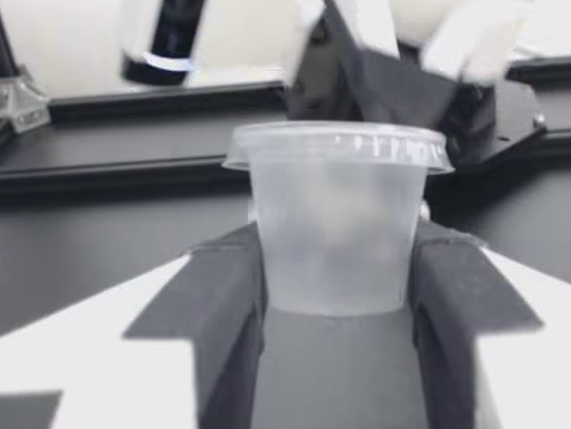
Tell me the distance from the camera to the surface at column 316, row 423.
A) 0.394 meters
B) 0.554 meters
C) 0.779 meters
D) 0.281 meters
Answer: A
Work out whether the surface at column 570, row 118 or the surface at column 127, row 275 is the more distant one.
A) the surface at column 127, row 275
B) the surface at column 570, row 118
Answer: B
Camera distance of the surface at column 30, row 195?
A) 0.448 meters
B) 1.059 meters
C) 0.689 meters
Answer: C
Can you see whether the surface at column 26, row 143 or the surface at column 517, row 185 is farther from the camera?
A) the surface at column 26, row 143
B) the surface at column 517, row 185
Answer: A
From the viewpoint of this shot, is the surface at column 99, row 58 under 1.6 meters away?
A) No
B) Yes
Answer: B
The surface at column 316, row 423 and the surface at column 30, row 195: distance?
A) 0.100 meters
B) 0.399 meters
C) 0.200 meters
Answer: B
